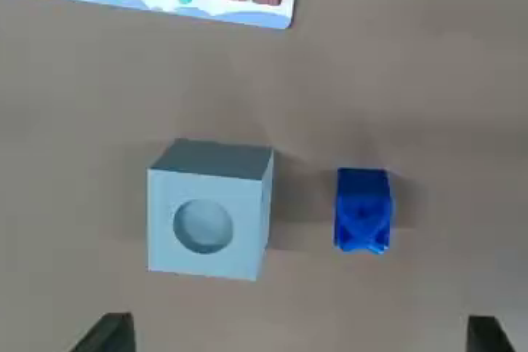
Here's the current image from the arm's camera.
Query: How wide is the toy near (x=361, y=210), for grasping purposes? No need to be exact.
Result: The real width of the toy near (x=361, y=210) is roughly 5 cm.
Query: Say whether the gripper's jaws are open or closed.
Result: The gripper's jaws are open.
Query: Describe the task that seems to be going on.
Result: The gripper seems to be positioned over the blocks, perhaps to pick one up.
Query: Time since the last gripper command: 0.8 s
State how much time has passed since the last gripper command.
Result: 0.8 s
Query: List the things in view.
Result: There is a light blue block with a round recess, a smaller dark blue block, part of a colorful printed item at the top edge, and two dark gripper tips on a brownish surface.
